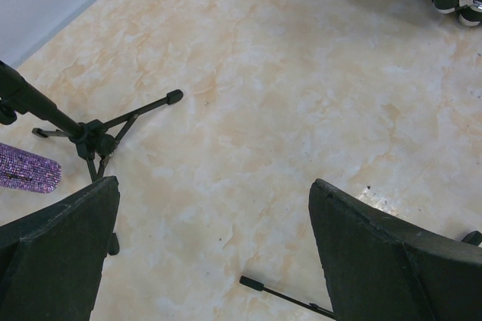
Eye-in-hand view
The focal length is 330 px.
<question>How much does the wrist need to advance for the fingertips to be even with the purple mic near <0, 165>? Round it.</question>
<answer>9 centimeters</answer>
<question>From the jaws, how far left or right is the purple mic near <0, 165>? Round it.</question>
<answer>18 centimeters to the left</answer>
